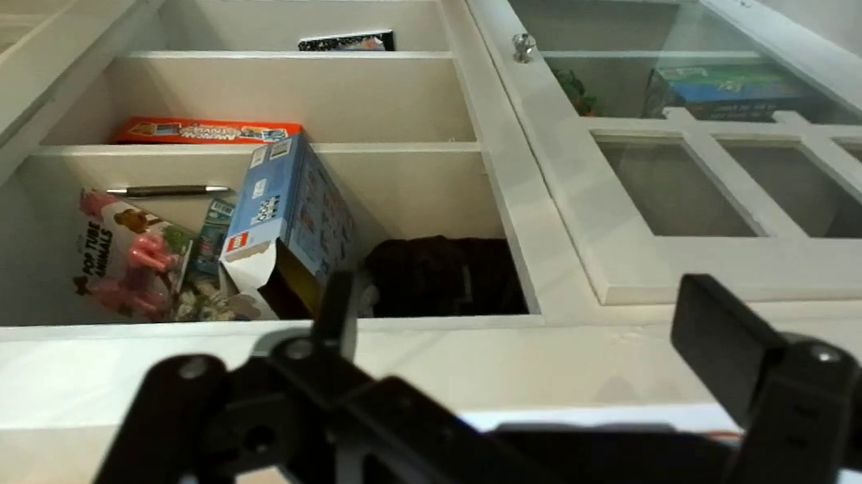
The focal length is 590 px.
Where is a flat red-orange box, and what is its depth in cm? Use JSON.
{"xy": [204, 132], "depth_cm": 89.8}
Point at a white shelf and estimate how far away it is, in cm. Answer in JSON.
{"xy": [413, 188], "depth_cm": 70.4}
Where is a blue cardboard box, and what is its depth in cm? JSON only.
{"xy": [292, 212], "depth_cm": 54.3}
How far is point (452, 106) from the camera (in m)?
0.938
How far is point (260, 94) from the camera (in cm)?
91.8
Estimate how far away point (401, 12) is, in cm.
113.3
